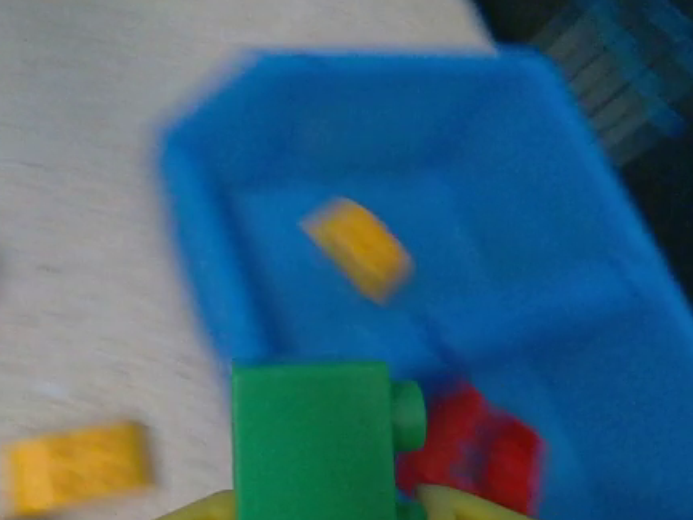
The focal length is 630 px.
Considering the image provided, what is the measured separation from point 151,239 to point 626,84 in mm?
389

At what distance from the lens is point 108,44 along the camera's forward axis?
400mm

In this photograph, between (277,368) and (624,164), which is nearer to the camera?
(277,368)

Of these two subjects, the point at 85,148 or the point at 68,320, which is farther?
the point at 85,148

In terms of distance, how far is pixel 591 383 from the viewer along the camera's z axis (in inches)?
15.39

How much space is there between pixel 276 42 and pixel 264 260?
18.4 cm

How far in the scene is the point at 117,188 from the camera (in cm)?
35.7

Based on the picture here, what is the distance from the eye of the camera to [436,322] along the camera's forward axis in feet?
0.88

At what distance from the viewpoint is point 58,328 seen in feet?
1.01

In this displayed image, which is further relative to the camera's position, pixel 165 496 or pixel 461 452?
pixel 461 452

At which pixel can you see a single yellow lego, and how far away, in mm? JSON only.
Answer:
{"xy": [357, 247], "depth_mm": 385}

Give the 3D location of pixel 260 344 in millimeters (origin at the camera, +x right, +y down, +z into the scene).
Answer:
(-40, 39, 288)

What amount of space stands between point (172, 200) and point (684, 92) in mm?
384

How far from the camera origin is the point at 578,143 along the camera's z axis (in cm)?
37.9

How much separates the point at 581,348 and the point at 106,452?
283 mm

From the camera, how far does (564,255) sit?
392mm

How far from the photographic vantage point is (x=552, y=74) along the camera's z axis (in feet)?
1.30

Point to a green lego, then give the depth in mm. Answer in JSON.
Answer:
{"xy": [314, 516], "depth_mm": 71}

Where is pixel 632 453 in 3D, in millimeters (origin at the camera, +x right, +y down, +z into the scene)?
(171, 116, 372)
